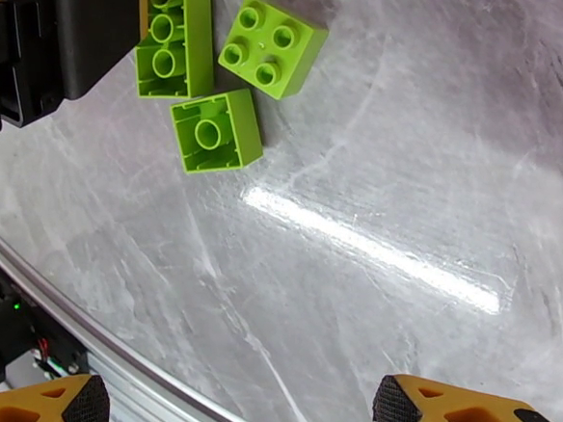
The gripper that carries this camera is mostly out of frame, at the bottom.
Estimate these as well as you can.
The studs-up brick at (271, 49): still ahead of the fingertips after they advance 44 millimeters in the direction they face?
Yes.
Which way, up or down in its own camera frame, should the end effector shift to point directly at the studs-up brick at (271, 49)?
up
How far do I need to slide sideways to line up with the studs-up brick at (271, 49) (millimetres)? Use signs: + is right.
+10
